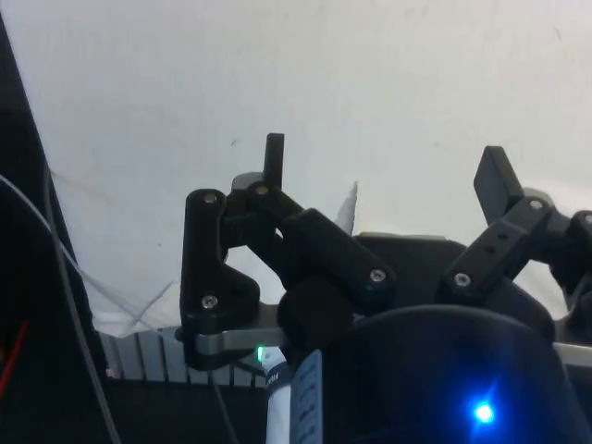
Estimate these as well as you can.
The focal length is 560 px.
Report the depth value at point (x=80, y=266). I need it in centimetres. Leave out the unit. 82.0
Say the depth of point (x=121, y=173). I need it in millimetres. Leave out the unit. 691
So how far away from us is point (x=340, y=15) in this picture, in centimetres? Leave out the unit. 54.1
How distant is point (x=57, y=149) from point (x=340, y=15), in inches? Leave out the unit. 14.4
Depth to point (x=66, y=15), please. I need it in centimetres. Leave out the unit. 55.4
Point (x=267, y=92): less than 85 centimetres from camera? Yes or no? yes
